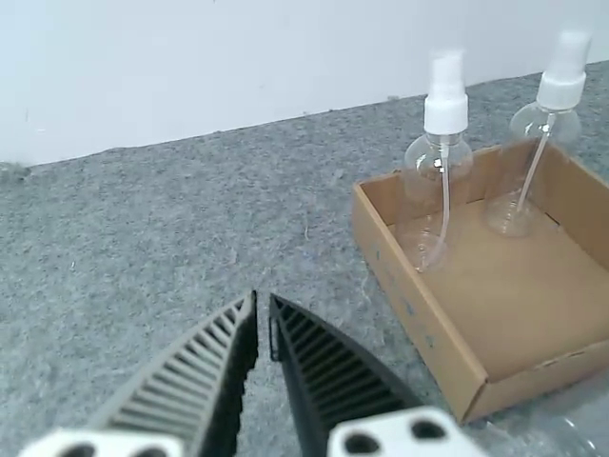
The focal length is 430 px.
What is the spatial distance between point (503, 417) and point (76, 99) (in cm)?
37.6

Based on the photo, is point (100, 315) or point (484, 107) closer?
point (100, 315)

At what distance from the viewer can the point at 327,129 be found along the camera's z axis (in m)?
0.362

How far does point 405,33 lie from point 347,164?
142 millimetres

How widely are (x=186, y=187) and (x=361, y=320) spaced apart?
16.1 centimetres

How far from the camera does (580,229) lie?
267mm

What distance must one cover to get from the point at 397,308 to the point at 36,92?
326 millimetres

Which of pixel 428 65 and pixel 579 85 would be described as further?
pixel 428 65

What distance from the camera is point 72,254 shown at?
11.32 inches

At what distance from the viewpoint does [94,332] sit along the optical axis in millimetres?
250

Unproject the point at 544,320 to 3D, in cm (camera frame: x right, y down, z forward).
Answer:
(13.9, 5.3, 24.3)

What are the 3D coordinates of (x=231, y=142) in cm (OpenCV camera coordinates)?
(-5.2, -6.7, 35.1)

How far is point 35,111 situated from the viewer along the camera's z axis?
35.5 centimetres

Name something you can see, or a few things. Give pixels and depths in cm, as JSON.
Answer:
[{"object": "cardboard box", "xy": [419, 305], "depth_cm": 22.0}]

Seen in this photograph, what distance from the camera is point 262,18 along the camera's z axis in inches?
14.10

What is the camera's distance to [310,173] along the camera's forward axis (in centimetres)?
33.0

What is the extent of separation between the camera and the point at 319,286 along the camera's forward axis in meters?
0.271
